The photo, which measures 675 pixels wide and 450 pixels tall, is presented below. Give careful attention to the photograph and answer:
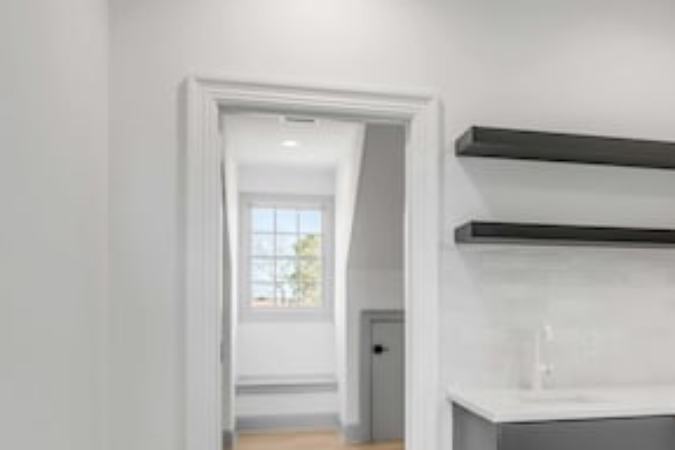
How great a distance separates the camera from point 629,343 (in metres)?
2.72

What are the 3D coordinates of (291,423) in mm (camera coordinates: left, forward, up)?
(399, 6317, -1881)

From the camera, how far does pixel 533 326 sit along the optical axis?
2.70 metres

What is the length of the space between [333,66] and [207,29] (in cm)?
48

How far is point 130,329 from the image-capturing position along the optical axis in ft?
8.50

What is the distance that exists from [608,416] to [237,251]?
4931mm

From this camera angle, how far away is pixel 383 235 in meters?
5.59

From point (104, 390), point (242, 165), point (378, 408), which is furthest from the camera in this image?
point (242, 165)

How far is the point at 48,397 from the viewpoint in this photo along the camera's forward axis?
193 centimetres

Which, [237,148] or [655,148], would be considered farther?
[237,148]

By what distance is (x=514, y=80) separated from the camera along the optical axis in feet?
9.27

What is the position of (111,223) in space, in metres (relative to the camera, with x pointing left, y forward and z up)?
(0.79, 2.63, -0.01)

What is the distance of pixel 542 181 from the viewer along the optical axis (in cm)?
277

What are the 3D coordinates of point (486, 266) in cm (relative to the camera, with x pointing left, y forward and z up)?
(-63, 271, -17)

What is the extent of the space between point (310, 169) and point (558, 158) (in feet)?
14.5

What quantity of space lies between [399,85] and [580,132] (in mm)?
804

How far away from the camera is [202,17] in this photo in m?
2.75

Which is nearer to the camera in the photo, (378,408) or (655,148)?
(655,148)

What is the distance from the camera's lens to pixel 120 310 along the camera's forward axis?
2.60 m

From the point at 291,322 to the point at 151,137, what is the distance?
4.24 m

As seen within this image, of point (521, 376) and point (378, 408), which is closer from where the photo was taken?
point (521, 376)

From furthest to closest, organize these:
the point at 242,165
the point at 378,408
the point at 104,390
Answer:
the point at 242,165 > the point at 378,408 > the point at 104,390

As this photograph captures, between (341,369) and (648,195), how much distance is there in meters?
3.78
